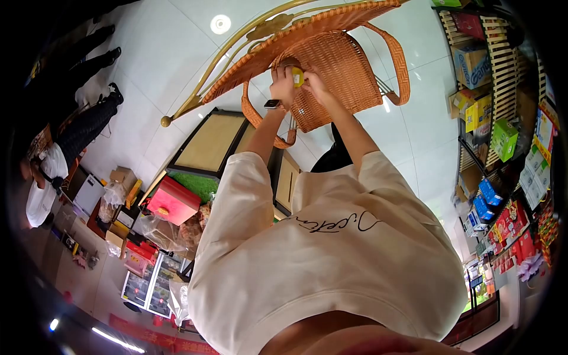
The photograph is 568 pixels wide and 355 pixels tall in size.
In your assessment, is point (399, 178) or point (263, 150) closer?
point (399, 178)

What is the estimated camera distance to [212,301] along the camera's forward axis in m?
0.17

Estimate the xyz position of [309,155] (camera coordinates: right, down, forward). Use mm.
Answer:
(176, -184, 1485)

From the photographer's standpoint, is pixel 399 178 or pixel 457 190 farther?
pixel 457 190

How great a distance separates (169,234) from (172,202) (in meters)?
0.36

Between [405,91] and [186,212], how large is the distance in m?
1.30

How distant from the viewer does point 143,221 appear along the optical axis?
125.6 cm

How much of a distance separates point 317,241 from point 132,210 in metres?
3.02

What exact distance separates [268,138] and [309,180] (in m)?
0.26

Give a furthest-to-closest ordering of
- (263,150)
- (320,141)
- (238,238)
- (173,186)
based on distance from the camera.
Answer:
(320,141), (173,186), (263,150), (238,238)

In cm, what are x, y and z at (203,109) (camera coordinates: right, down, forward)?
(-69.6, -56.8, 129.5)

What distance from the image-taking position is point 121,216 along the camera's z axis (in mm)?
1762

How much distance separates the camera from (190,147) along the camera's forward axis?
874 mm

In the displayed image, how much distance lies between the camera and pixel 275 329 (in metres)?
0.14

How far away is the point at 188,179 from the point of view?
94.1cm

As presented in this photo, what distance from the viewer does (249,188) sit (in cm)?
33.3

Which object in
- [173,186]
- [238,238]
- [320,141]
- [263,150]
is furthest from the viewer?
[320,141]

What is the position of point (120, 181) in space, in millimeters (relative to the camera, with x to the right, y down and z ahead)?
(-2316, 45, 1693)

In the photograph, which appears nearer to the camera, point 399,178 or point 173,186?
point 399,178

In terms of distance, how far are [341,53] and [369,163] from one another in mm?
522

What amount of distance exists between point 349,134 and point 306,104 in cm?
44.1

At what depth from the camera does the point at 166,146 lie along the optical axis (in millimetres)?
1512

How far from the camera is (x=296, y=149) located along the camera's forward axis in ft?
4.87
